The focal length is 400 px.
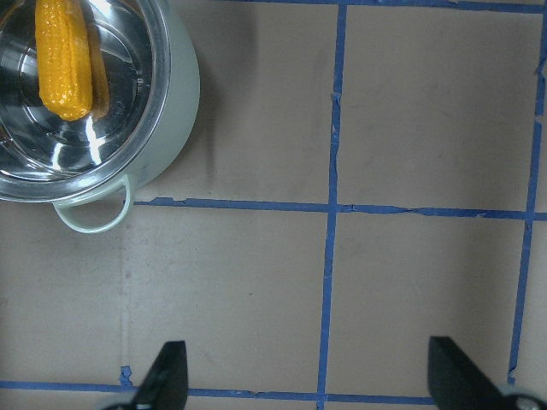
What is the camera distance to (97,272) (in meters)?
0.480

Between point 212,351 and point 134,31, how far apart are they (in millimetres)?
376

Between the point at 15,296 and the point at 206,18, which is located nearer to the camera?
the point at 206,18

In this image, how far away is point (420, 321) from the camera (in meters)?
0.484

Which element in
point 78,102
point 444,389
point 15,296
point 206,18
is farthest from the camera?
point 15,296

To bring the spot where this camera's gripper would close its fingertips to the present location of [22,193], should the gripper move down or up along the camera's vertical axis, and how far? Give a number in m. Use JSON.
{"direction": "up", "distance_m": 0.068}

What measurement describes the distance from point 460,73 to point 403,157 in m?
0.115

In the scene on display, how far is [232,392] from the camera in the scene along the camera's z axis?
1.618 ft

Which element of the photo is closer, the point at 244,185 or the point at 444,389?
the point at 444,389

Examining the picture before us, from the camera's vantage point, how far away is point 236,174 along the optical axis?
0.468 meters

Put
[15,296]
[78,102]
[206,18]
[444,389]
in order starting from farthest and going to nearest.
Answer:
[15,296] → [206,18] → [78,102] → [444,389]

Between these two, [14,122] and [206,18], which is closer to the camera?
[14,122]

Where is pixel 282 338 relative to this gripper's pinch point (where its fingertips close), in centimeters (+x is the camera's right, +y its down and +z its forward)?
(-0.6, 10.8, 32.7)

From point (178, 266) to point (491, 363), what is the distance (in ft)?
1.329

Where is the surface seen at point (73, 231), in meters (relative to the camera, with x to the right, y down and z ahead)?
(-0.247, 0.036, 0.476)

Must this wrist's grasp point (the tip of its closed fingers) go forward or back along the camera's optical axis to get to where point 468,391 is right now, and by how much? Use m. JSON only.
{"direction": "back", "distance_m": 0.046}

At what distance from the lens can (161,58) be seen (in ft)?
1.068

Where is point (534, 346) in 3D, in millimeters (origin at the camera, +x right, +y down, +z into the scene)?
(317, 179, 487)

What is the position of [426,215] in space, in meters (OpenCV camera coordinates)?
(0.177, 0.016, 0.472)

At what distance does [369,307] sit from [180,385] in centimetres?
38.1

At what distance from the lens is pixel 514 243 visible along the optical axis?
0.475m

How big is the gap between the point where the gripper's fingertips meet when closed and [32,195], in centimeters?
29.5

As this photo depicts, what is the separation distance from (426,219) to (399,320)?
129 millimetres

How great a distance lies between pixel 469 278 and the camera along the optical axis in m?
0.479

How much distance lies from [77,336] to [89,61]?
32.8 cm

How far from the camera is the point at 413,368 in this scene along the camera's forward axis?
0.489m

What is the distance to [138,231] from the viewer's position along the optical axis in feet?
1.560
